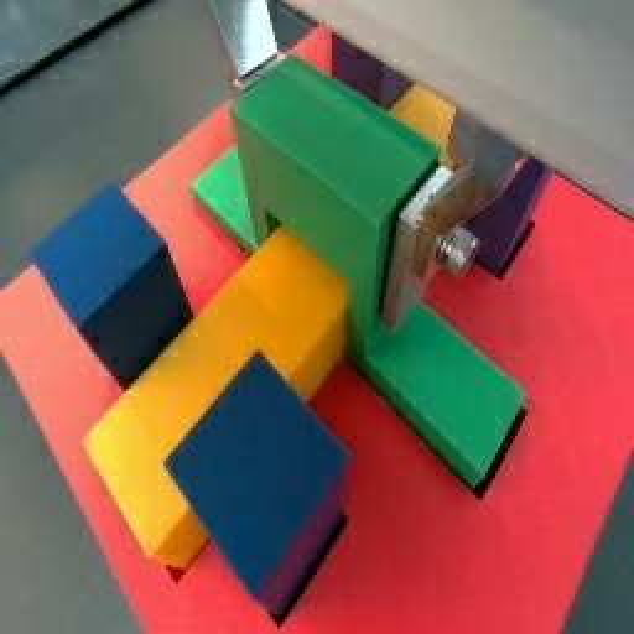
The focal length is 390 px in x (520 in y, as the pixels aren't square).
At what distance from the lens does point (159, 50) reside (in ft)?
1.13

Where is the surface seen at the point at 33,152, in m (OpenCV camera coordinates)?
(-0.213, -0.095, 0.295)

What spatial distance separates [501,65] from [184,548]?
0.12m

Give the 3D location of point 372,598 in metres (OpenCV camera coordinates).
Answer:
(0.020, 0.067, 0.122)

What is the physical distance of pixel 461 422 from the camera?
13.8cm

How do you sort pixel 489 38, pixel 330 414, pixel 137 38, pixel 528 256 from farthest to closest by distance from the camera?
1. pixel 137 38
2. pixel 528 256
3. pixel 330 414
4. pixel 489 38

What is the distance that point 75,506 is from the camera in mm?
189

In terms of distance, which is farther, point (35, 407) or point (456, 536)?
point (35, 407)

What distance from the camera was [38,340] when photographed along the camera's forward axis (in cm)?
16.5

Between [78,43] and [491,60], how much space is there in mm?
414

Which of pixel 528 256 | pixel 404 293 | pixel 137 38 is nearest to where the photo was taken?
pixel 404 293

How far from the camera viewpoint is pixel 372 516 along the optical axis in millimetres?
132

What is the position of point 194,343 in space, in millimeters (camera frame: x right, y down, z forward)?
(-37, 6, 123)

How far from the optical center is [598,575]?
6.69 inches

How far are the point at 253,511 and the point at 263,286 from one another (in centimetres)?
6.5

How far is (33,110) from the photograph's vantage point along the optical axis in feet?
1.04

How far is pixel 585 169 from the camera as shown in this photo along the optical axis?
0.06 m

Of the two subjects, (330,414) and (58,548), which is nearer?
(330,414)

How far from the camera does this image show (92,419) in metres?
0.15

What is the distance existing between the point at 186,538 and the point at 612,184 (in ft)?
0.40

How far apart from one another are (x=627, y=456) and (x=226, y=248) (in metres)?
0.17

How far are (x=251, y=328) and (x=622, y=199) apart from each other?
0.10 metres
